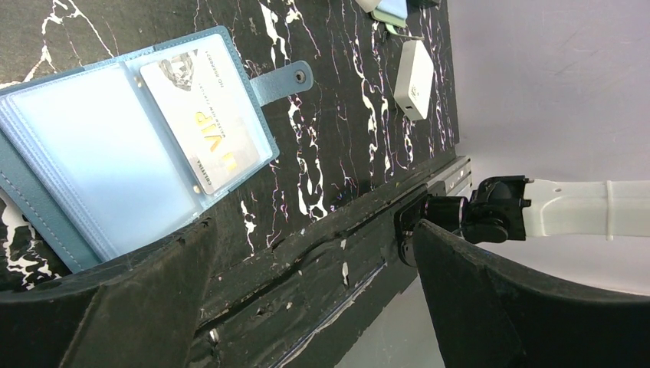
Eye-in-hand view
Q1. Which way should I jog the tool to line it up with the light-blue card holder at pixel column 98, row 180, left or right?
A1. left

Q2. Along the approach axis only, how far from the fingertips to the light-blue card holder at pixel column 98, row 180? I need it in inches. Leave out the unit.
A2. 1.1

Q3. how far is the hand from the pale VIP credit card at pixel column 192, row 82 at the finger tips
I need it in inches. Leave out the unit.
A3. 5.1

